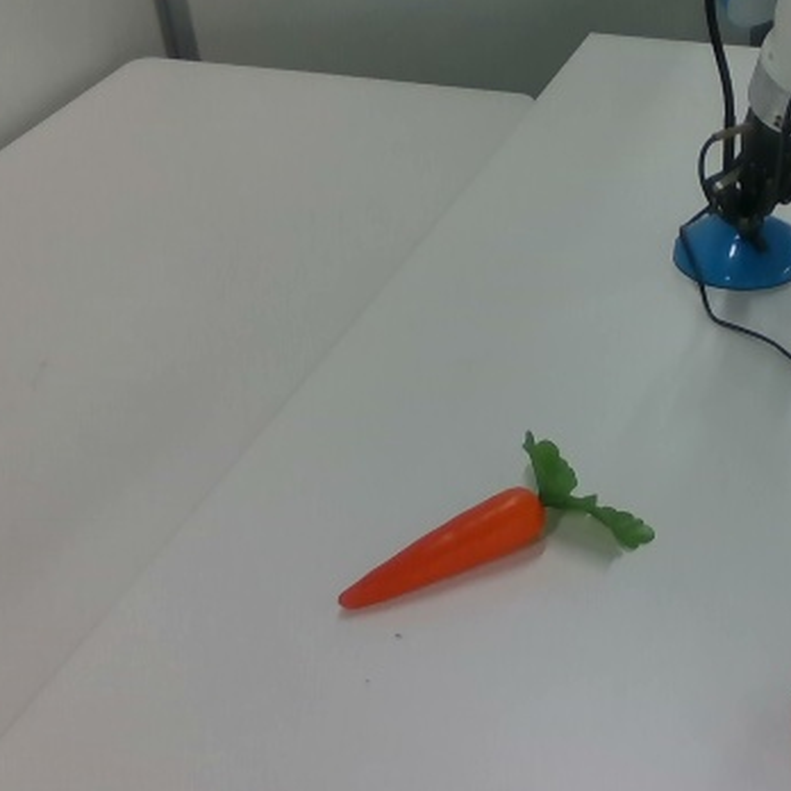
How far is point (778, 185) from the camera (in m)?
1.30
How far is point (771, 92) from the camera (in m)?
1.17
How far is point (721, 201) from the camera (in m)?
1.28
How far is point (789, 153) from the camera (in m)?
1.22
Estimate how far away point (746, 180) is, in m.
1.27
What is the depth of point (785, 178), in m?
1.29
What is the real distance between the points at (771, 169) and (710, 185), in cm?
6.4
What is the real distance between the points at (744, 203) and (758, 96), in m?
0.15
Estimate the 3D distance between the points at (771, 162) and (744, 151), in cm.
3.0
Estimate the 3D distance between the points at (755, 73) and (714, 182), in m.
0.12
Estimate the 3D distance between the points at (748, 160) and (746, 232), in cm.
11.8
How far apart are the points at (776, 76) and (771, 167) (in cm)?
10.4
